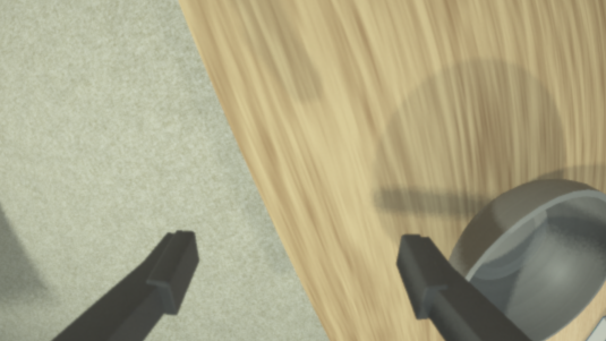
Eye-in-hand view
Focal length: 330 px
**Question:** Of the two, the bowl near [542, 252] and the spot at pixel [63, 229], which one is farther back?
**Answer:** the spot at pixel [63, 229]

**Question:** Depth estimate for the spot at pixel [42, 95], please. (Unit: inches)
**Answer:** 31 inches

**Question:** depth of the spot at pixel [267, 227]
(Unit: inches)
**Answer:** 38 inches

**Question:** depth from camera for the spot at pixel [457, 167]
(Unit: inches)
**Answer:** 6 inches

